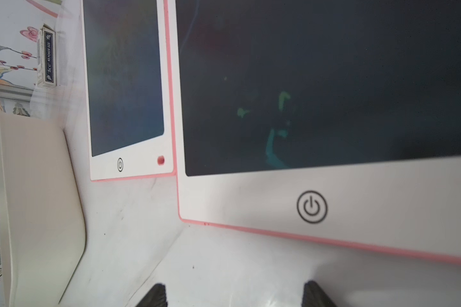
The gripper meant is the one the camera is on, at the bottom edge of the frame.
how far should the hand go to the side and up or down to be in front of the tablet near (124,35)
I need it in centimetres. left by 10.2 centimeters; up by 10.9 centimeters
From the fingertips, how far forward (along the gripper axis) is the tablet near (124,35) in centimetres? roughly 16.7 centimeters
